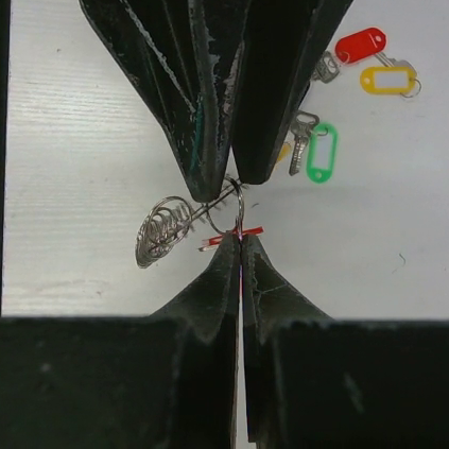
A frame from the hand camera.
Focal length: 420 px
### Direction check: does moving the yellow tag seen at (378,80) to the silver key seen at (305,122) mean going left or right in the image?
Left

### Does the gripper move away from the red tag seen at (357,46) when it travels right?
No

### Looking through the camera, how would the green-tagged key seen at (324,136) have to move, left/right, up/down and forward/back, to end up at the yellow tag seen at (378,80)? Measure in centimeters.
Right: 4.8 centimetres, up: 4.9 centimetres, forward: 1.3 centimetres

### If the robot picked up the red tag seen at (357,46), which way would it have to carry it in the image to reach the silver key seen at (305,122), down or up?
Down

